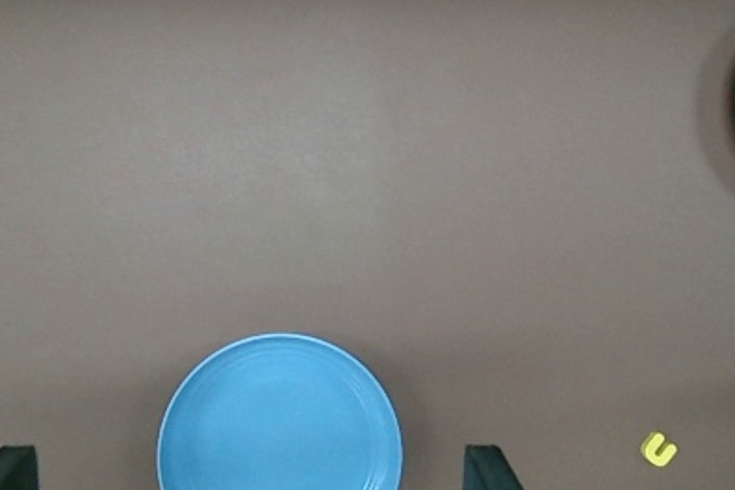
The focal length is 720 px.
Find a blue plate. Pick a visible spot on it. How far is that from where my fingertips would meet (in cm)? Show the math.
Where the fingertips would meet: pixel (253, 460), depth: about 16.4 cm
Blue plate: pixel (279, 448), depth: about 60.0 cm
Forward = object depth - fingertip depth = 60.0 - 16.4 = 43.6 cm
Right of the fingertips: about -0.6 cm
Down from the fingertips: about 15.5 cm
Straight-line distance = sqrt(forward^2 + right^2 + down^2) = sqrt(43.6^2 + (-0.6)^2 + 15.5^2) = 46.3 cm
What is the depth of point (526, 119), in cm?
62.8
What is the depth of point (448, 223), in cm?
62.0
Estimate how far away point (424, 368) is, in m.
0.612
